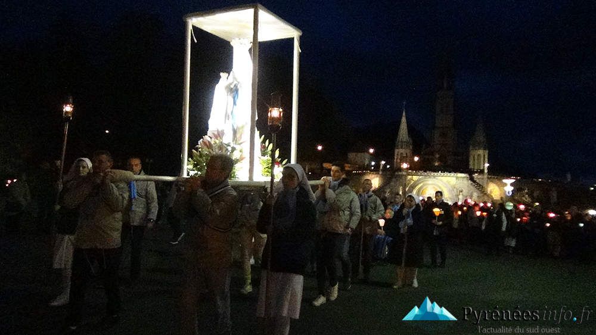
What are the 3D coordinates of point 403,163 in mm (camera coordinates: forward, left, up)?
(74375, -15151, 555)

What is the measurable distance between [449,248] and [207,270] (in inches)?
530

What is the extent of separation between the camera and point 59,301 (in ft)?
21.0

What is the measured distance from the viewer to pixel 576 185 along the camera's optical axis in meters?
56.8

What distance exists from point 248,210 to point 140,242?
181cm

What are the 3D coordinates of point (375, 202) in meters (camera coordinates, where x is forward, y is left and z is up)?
(9.10, -1.35, -0.62)

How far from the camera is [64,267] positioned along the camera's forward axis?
6488mm

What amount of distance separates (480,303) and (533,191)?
59.5 metres

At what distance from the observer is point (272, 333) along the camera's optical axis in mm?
4691

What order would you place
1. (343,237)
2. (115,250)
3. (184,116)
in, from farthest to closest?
(184,116)
(343,237)
(115,250)

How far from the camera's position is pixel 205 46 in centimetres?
2703

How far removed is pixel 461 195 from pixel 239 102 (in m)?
66.0

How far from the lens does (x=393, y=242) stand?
370 inches

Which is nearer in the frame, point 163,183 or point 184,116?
point 184,116

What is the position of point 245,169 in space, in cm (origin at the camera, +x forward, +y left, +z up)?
(871, 87, -3)

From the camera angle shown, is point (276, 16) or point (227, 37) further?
point (227, 37)

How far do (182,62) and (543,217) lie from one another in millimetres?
19796

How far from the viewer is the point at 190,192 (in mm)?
4426

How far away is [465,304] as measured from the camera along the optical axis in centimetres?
765

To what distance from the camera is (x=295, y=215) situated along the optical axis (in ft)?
15.5

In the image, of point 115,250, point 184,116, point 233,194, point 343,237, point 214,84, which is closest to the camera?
point 233,194

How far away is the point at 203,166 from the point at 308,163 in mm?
32609
